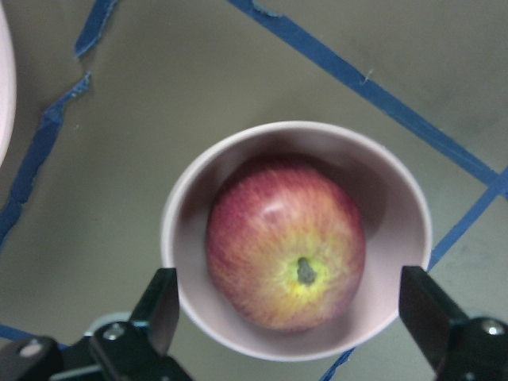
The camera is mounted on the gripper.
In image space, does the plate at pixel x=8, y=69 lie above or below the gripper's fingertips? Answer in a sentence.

The plate at pixel x=8, y=69 appears above the gripper's fingertips in the 2D image.

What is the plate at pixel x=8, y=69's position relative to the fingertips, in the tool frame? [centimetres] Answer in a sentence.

The plate is 11.3 cm to the left, 8.7 cm up and 0.5 cm forward.

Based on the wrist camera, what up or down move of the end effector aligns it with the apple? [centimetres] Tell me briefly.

Looks like 1.4 cm up.

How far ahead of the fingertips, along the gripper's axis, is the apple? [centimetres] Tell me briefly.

About 0.9 cm, forward only.

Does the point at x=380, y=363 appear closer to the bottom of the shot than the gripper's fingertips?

Yes.

